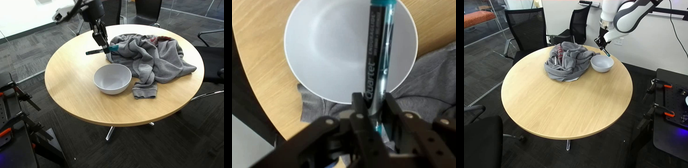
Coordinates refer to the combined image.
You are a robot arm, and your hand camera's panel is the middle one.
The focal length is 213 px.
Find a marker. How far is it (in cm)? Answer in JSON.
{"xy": [378, 42], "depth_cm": 13.1}
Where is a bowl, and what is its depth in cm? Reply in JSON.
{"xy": [331, 44], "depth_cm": 32.8}
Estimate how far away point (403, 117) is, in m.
0.125
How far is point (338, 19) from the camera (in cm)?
30.6
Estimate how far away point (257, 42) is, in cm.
33.8
